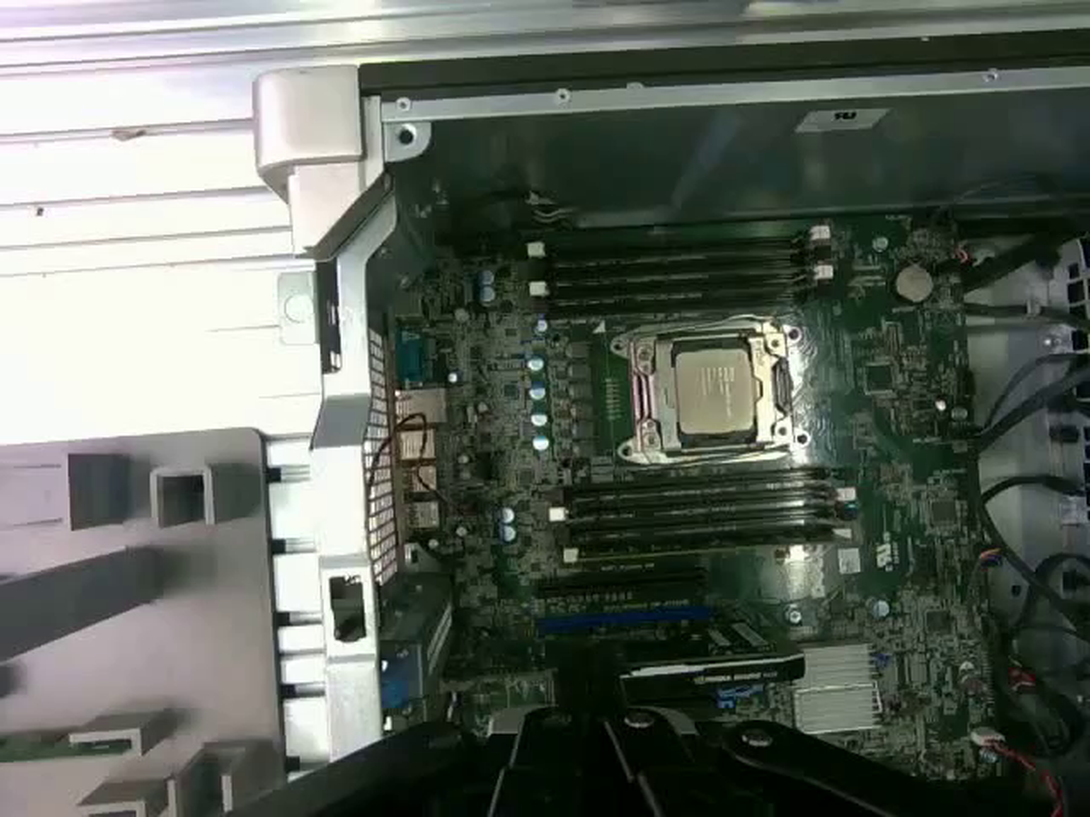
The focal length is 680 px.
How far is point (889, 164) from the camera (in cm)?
29.7
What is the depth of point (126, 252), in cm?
37.3
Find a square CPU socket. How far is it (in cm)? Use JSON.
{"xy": [717, 400], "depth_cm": 35.3}
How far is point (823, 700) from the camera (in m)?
0.346
